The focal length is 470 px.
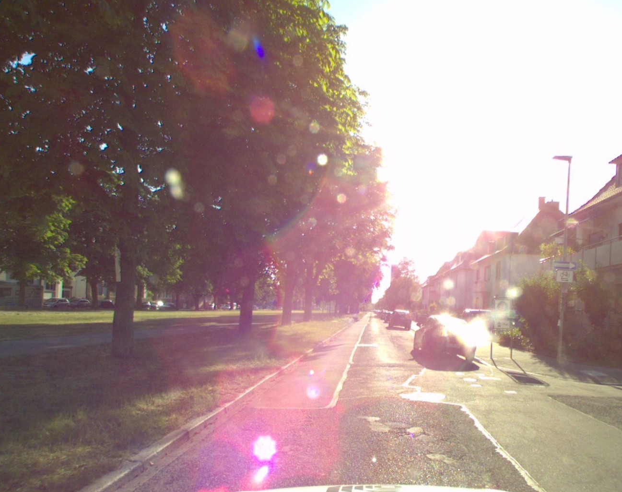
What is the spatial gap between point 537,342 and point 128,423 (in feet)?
57.5

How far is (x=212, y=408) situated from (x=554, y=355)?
13981 mm

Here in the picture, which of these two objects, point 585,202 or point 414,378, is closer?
point 414,378

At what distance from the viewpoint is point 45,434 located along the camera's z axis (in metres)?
5.23

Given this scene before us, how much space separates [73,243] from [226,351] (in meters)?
38.0

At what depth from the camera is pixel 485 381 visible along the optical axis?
9733 mm

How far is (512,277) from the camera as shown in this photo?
128 ft

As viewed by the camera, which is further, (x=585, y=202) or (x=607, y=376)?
(x=585, y=202)

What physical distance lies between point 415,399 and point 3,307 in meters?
41.8

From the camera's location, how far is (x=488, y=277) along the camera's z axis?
4593 centimetres

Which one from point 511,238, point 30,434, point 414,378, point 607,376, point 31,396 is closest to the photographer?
point 30,434

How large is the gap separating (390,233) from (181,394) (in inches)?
1211

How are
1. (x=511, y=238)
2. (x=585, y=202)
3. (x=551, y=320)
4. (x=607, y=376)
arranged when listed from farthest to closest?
(x=511, y=238) > (x=585, y=202) > (x=551, y=320) > (x=607, y=376)

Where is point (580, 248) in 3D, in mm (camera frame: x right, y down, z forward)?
(12177, 99, 20023)

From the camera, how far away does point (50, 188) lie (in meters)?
7.45

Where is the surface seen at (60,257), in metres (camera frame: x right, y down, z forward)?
(-21.61, 1.27, 43.36)

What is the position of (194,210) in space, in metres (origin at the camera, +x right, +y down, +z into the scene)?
(-3.15, -0.89, 13.58)

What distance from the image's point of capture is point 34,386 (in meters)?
7.50

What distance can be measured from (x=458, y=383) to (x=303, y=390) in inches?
129

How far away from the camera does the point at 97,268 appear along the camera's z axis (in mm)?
50728

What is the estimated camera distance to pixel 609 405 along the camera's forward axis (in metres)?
7.17

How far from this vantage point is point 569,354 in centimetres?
1565

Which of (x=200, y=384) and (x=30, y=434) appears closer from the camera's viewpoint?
(x=30, y=434)
